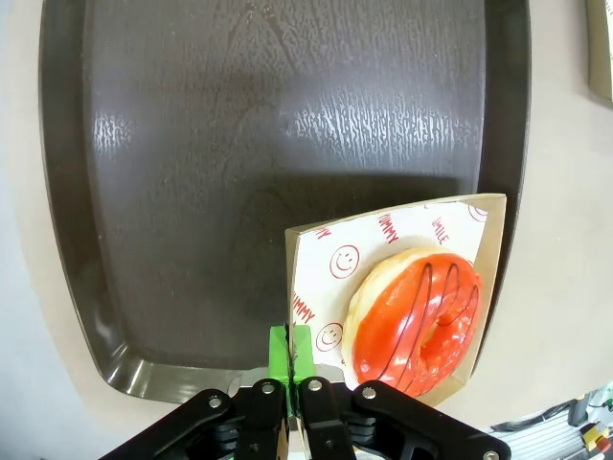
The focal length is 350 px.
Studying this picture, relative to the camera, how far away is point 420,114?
0.621 ft

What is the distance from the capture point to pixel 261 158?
0.646 feet

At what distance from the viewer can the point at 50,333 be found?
0.24m

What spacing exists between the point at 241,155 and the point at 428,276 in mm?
122

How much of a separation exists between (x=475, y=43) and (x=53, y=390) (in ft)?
1.53

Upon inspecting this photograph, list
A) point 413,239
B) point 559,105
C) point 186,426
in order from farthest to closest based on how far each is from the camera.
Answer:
point 559,105 > point 413,239 > point 186,426

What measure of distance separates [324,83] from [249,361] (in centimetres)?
20.0

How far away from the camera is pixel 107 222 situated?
8.15 inches

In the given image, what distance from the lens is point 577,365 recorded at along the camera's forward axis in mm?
288

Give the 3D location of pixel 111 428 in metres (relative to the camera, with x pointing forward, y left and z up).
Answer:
(0.287, 0.198, -0.201)

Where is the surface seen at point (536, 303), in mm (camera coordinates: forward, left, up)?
(249, -205, -58)

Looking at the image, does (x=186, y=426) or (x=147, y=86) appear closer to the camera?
(x=186, y=426)

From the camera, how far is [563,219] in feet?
0.73

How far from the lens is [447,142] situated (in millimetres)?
195

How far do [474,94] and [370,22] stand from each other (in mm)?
78

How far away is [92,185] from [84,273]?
6.1 cm

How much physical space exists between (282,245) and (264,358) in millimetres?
93

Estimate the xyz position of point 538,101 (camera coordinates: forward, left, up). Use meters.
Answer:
(0.190, -0.167, 0.095)

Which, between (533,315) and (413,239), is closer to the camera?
(413,239)

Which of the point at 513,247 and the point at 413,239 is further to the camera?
the point at 513,247

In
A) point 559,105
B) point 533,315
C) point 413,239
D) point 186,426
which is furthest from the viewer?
point 533,315

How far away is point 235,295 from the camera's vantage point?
228mm

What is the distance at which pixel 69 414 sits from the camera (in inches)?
11.14
